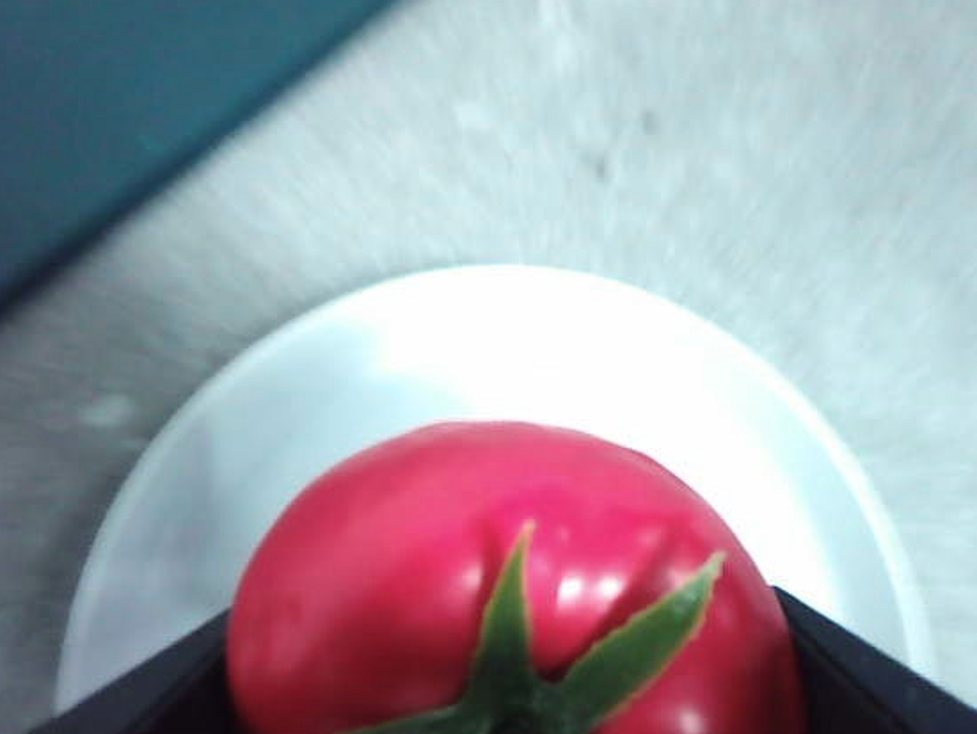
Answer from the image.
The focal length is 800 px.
Question: Can you tell me which way the gripper should slide sideways to avoid the plate at pixel x=290, y=418?
Answer: right

Question: Does a 100 mm forward stroke of the gripper leave the fingertips short of the plate at pixel x=290, y=418? Yes or no?
Answer: no

Question: Does sliding the tomato at pixel x=516, y=615 across to the plate at pixel x=290, y=418 bring it closer to the camera or take it farther from the camera?
Answer: farther

Question: The green star stem at pixel x=516, y=729 doesn't move, so does the plate at pixel x=290, y=418 have to travel farther from the camera or closer to the camera to get to it?
Answer: closer

